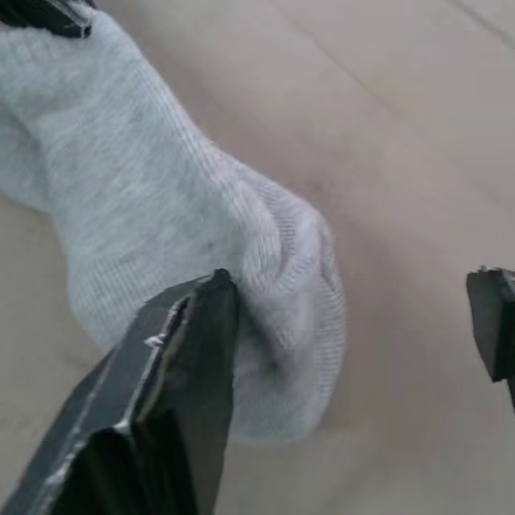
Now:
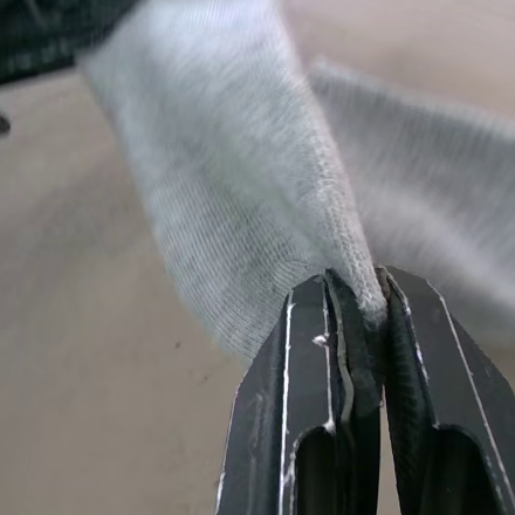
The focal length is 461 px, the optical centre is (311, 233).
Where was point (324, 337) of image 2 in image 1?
on the gripper
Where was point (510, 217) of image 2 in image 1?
[212, 221]
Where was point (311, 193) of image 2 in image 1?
moved
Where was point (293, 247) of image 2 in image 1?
moved
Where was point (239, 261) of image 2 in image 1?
moved
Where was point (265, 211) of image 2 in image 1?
moved
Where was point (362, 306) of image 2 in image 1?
moved
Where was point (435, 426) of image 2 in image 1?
on the gripper
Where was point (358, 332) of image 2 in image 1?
on the gripper
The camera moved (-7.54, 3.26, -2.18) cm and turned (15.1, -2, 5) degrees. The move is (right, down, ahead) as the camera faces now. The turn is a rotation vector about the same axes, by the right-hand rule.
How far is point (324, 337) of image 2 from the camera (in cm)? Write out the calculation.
Same point in image 1: it moves with the camera, so can't triangulate
Estimated depth: about 6.8 cm
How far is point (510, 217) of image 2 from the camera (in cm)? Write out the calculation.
Same point in image 1: (212, 221)
Lens distortion: small
With the camera's turn undone = (212, 221) rotated by (-15.1, 2, -5) degrees = (231, 352)
Disparity in x = 231 - 510 = -279 px
Pixels from centre = 231 - 311 = -80 px
Depth = (focal length * move right - pixels from centre * move ahead) / disparity = (461 * (-7.54) - (-80) * (-2.18)) / (-279) = (-3475.94 - 174.4) / (-279) = -3650.34 / (-279) = 13.1 cm
